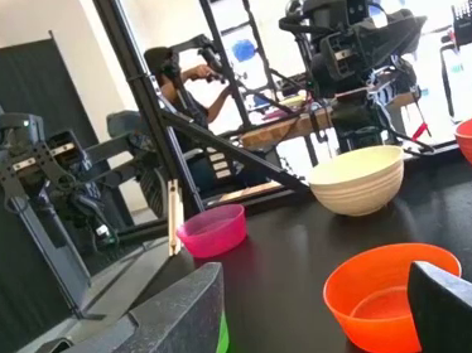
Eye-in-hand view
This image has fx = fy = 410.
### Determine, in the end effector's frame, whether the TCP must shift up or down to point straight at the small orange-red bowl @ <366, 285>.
down

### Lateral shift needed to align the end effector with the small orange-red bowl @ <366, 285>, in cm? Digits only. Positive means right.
7.0

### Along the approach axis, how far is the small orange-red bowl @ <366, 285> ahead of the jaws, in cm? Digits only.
28.2

